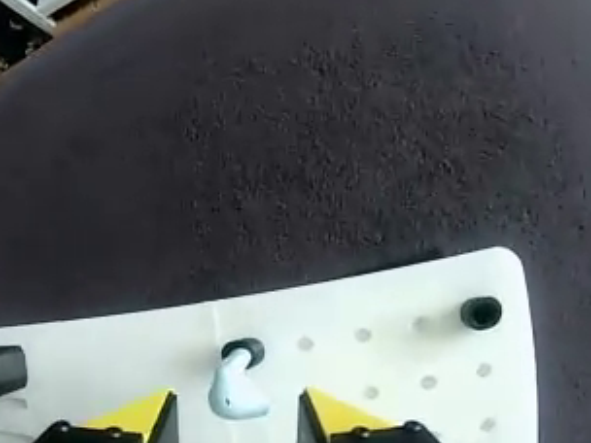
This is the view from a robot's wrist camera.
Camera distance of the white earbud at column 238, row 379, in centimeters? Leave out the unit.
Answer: 11.0
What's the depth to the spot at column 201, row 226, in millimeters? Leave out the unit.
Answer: 161
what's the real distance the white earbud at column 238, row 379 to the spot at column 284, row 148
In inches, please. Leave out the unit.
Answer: 3.5
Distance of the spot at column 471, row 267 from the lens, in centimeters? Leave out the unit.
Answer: 13.0
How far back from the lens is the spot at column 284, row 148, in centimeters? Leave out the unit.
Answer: 16.0
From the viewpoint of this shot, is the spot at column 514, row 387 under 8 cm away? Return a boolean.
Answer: False
